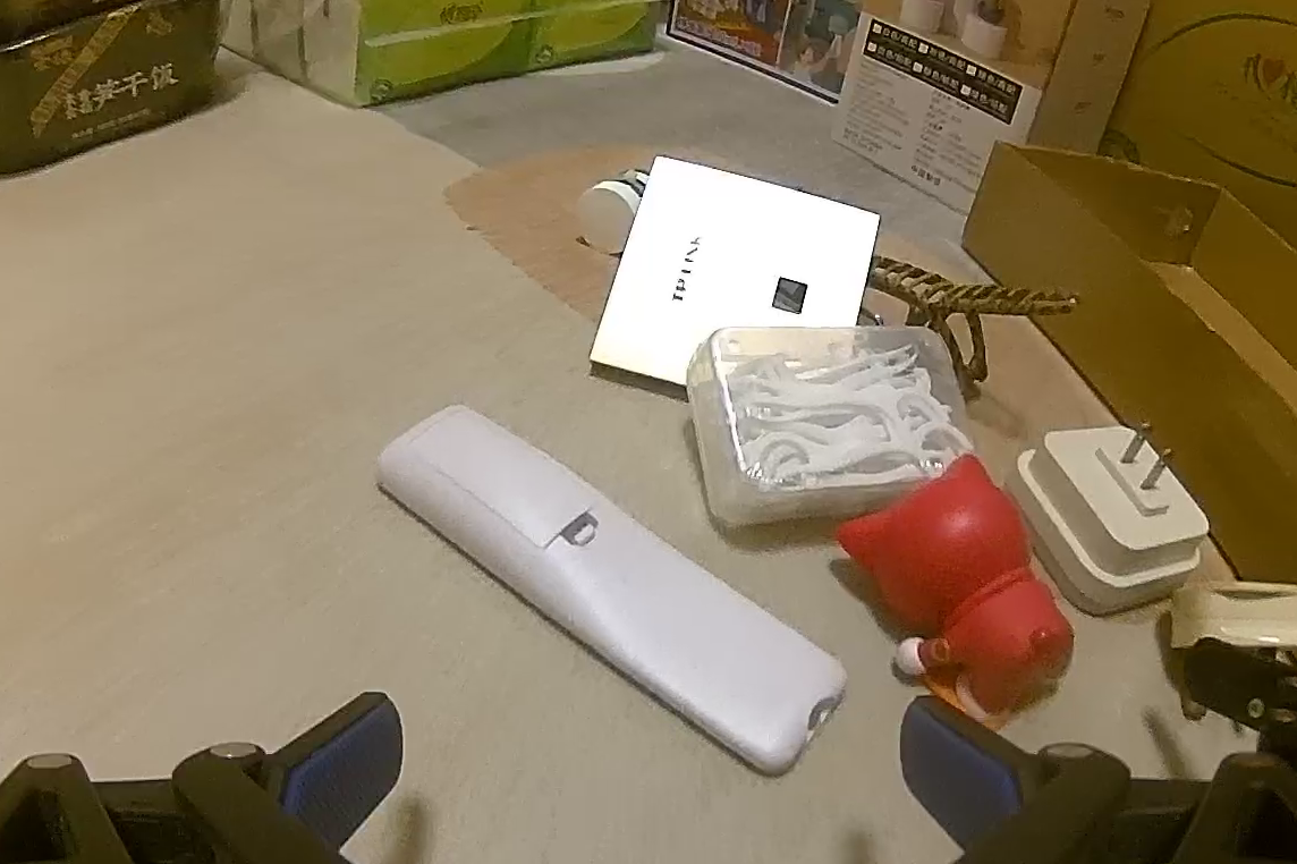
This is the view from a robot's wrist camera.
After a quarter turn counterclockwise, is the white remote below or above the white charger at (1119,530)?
below

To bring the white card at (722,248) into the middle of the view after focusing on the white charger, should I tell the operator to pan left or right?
left

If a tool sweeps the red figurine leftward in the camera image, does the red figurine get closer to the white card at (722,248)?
yes

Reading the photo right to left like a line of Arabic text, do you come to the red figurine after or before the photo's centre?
before

